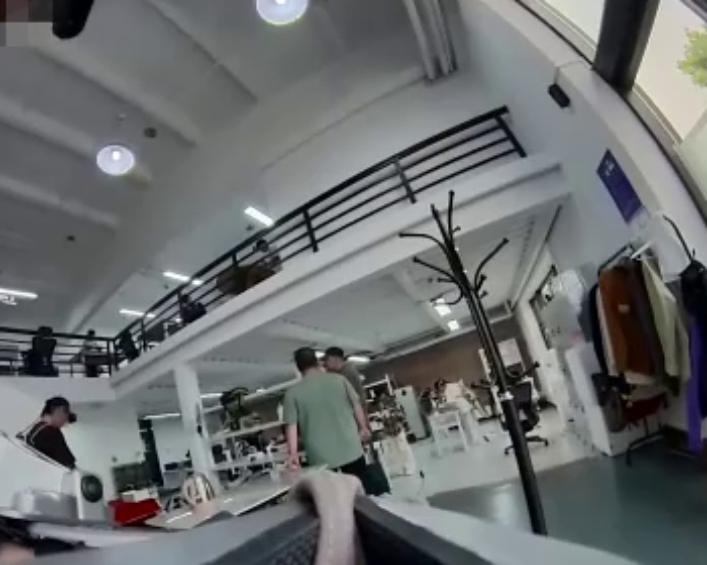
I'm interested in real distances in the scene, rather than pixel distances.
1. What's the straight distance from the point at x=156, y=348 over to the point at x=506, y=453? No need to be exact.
5.7 m
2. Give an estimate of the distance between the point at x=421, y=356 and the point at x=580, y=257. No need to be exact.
4.2 m
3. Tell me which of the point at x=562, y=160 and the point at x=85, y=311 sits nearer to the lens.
the point at x=562, y=160
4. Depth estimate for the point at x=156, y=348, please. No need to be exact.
4.3 m
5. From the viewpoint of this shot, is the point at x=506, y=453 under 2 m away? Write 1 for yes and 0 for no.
0
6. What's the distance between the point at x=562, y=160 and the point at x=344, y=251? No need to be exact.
2.3 m
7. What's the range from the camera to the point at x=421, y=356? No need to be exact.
6.4 m
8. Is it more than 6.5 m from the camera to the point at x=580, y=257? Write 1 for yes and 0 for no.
0
